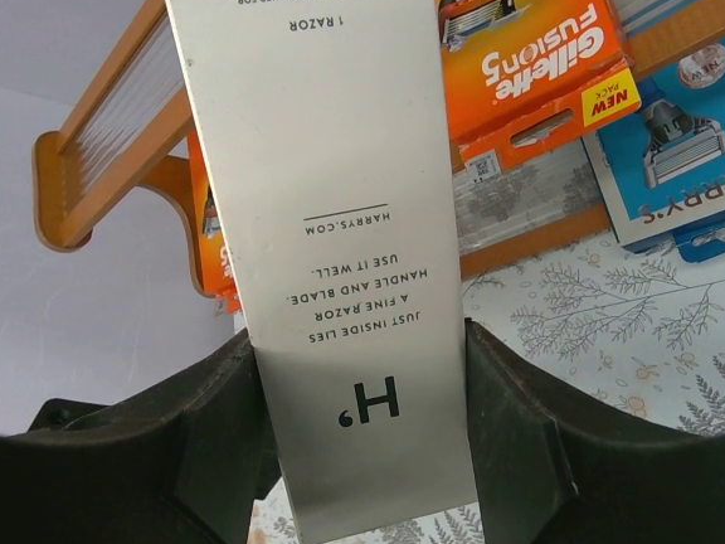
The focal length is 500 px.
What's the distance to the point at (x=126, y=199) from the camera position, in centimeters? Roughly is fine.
70 cm

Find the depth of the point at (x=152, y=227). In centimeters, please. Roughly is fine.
72 cm

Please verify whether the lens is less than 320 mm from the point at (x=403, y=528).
no

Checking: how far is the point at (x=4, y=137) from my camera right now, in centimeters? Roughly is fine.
60 cm

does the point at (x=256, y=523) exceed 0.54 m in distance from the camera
yes

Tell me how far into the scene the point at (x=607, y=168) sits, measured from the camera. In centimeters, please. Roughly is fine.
34 cm

